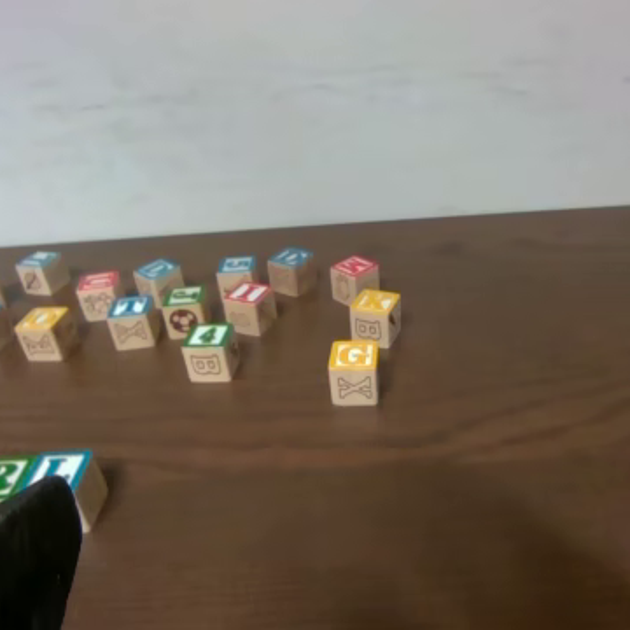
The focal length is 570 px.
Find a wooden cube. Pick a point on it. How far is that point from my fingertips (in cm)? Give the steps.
Where the fingertips would meet: at (352, 521), depth: about 9.5 cm
Wooden cube: at (356, 270), depth: about 45.8 cm
Ahead = object depth - fingertip depth = 45.8 - 9.5 = 36.3 cm
Right of the fingertips: about 0.3 cm
Down from the fingertips: about -6.9 cm
Distance = sqrt(ahead^2 + right^2 + down^2) = sqrt(36.3^2 + 0.3^2 + (-6.9)^2) = 37.0 cm
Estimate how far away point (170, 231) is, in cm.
62.3
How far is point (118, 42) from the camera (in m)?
0.524
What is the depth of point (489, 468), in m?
0.314
